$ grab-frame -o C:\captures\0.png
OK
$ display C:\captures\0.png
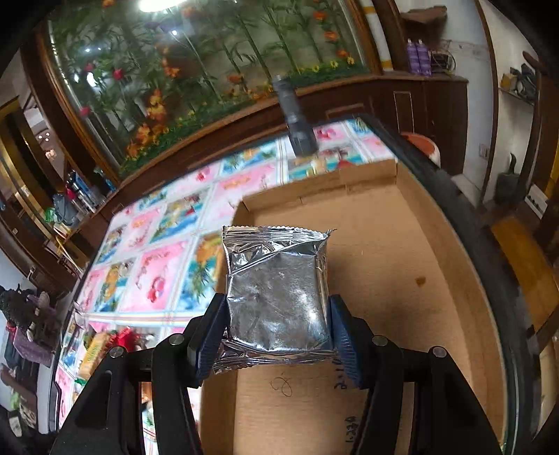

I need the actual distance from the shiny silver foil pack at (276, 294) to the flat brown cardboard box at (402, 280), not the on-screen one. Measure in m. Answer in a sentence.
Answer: I get 0.124 metres.
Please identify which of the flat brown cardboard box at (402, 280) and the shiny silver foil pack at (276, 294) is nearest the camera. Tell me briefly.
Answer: Should be the shiny silver foil pack.
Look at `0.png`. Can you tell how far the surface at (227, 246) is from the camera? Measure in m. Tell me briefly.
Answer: 0.128 metres from the camera.
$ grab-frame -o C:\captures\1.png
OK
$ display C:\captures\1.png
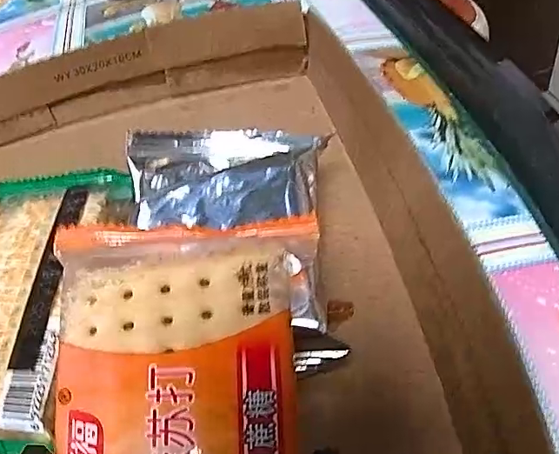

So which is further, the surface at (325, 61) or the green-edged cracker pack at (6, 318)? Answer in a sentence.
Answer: The surface at (325, 61) is further.
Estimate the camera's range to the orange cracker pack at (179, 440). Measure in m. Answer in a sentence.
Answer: That's 0.103 metres.
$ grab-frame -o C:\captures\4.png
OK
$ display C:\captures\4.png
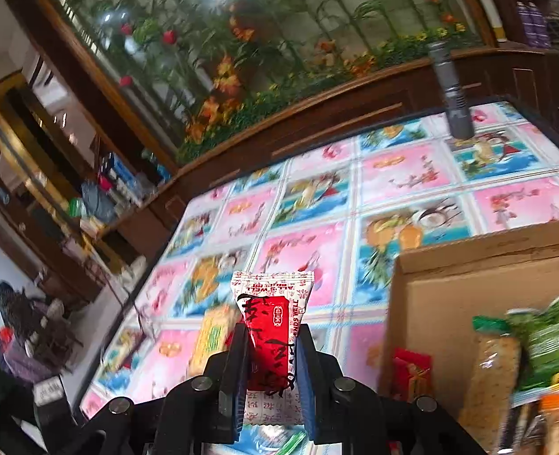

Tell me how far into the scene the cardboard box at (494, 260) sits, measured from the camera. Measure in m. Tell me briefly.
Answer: 0.176 metres or so.
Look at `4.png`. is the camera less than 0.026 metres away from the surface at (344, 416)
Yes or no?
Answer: No
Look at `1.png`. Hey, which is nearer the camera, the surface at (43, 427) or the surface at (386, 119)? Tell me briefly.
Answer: Looks like the surface at (43, 427).
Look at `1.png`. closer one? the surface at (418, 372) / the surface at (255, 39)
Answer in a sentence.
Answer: I'd say the surface at (418, 372).
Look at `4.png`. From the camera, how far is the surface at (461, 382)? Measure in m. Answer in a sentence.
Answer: It's about 0.133 metres away.
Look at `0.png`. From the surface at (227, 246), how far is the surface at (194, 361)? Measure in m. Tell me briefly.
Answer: Looks like 0.075 metres.
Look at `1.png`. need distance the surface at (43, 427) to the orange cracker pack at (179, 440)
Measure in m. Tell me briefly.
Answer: Around 0.048 metres, point to point.
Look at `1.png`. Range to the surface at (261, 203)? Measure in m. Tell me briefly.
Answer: 0.163 metres or so.
